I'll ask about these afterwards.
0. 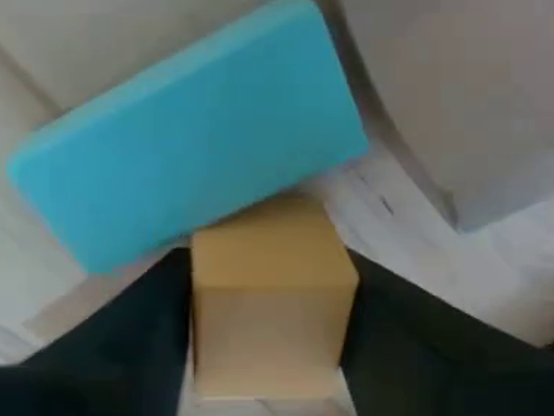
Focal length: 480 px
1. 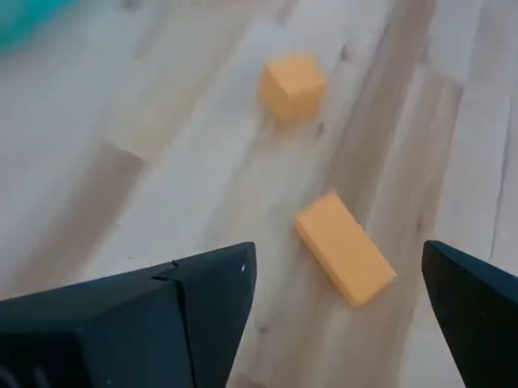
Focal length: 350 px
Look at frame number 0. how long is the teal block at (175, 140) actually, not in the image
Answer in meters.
~0.055 meters.
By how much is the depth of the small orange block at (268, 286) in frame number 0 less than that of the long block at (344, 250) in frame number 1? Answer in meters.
0.118 meters.
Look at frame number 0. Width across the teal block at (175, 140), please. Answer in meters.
~0.029 meters.
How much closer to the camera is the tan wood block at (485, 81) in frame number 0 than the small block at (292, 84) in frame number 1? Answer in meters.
0.125 meters.
